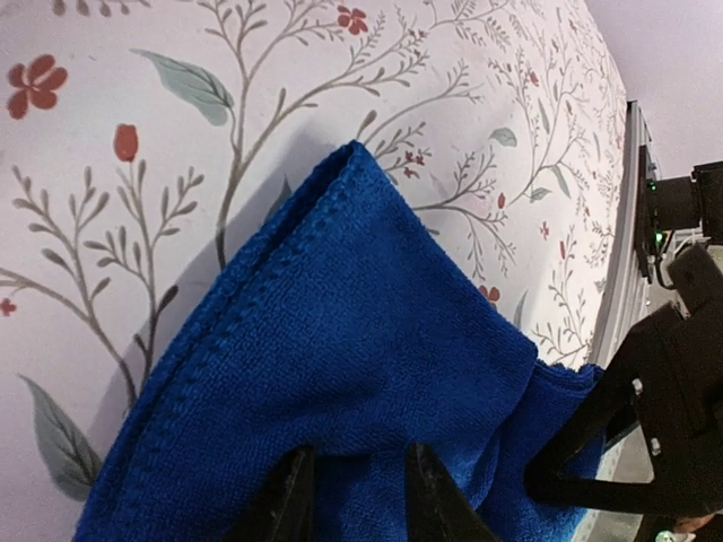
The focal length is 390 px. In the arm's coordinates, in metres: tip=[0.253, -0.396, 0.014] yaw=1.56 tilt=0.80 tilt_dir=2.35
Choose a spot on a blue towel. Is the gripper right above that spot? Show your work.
Blue towel: at (342, 338)
Going straight down, the gripper lands at: (353, 457)
Error right in the image ≈ -0.003 m
Error up in the image ≈ 0.033 m
Image right, in the arm's axes = (cos(yaw), sin(yaw)) = (cos(1.56), sin(1.56)) = (0.011, 1.000)
Image up, in the arm's axes = (-sin(yaw), cos(yaw)) = (-1.000, 0.011)
Move = error right * image right + error up * image up = -0.003 * (0.011, 1.000) + 0.033 * (-1.000, 0.011) = (-0.033, -0.003) m
New position = tip + move = (0.253, -0.396) + (-0.033, -0.003) = (0.220, -0.399) m
Distance to move = sqrt((-0.033)^2 + (-0.003)^2) = 0.033 m
Lined up (within 0.02 m)? 0.033 >= 0.02, so no
